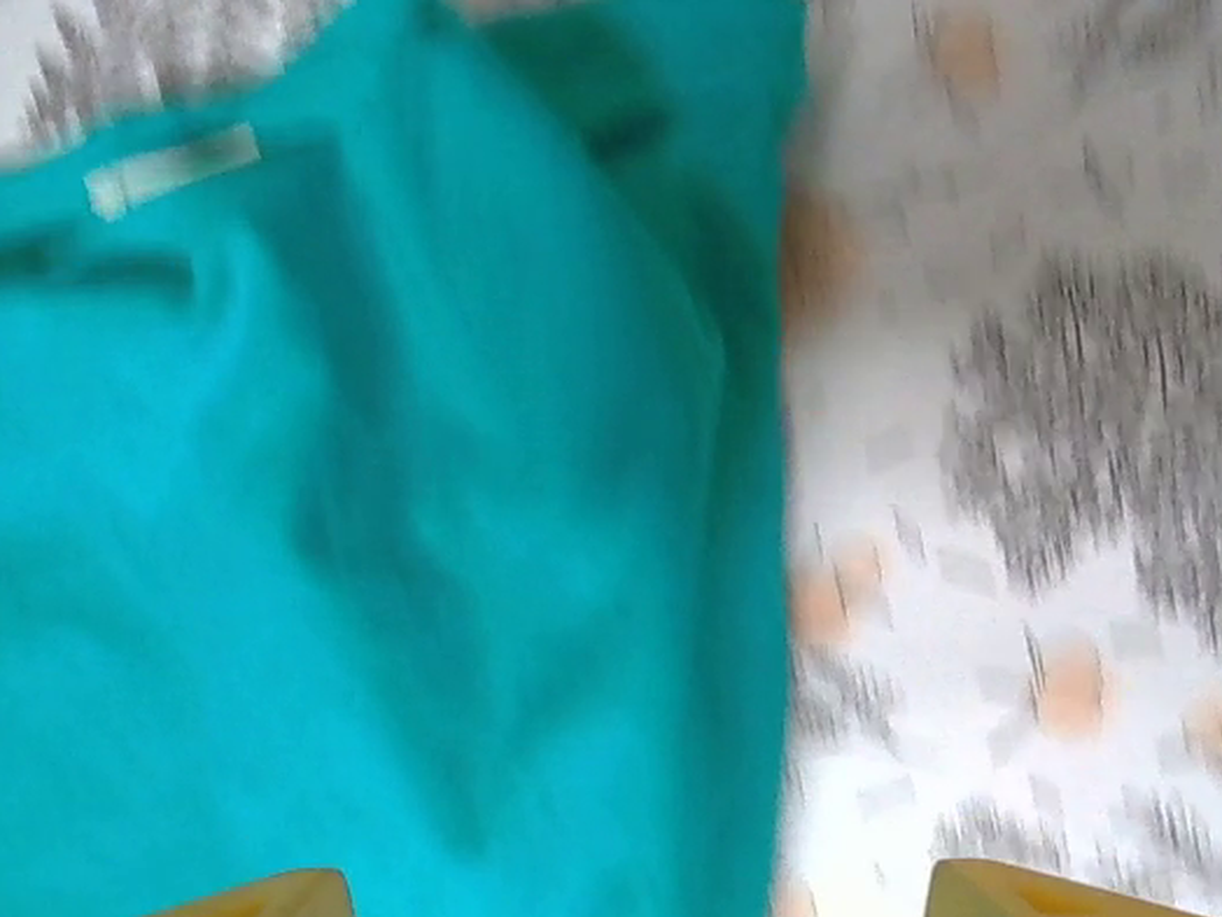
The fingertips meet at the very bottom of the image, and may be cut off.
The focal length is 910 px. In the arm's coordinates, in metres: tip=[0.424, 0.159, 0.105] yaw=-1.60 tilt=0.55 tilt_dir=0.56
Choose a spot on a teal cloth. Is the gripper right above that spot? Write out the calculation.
Teal cloth: at (329, 495)
Where the gripper would land: (781, 745)
Offset right in the picture: about -0.089 m
Offset up in the picture: about 0.051 m
Picture right, in the arm's axes = (cos(yaw), sin(yaw)) = (cos(-1.60), sin(-1.60)) = (-0.029, -1.000)
Picture up, in the arm's axes = (-sin(yaw), cos(yaw)) = (1.000, -0.029)
Move = offset right * picture right + offset up * picture up = -0.089 * (-0.029, -1.000) + 0.051 * (1.000, -0.029) = (0.054, 0.088) m
New position = tip + move = (0.424, 0.159) + (0.054, 0.088) = (0.478, 0.247) m
Distance to move = sqrt(0.054^2 + 0.088^2) = 0.103 m
Lined up (within 0.02 m)? 0.103 >= 0.02, so no
